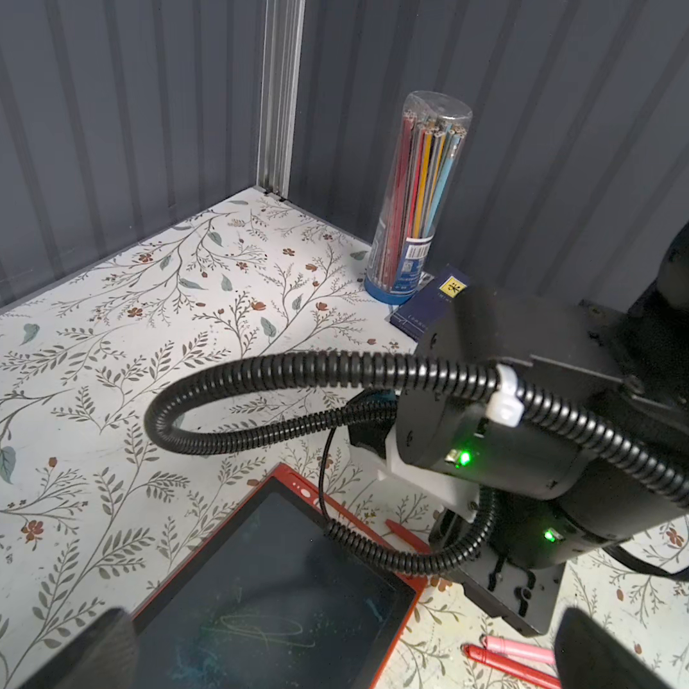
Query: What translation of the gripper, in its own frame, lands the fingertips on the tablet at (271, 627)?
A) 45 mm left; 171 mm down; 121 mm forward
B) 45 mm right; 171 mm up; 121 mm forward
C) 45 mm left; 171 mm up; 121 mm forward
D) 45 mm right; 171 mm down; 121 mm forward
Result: A
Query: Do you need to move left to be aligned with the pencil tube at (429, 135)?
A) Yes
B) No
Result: B
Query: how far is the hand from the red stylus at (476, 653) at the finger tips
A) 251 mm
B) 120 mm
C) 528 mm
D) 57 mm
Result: A
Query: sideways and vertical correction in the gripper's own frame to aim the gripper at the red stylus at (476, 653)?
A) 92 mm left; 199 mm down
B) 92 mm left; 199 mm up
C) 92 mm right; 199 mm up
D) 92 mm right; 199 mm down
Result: D
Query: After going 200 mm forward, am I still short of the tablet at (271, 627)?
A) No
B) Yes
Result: A
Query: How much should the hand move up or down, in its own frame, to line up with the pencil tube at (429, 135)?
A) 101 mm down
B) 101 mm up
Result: B
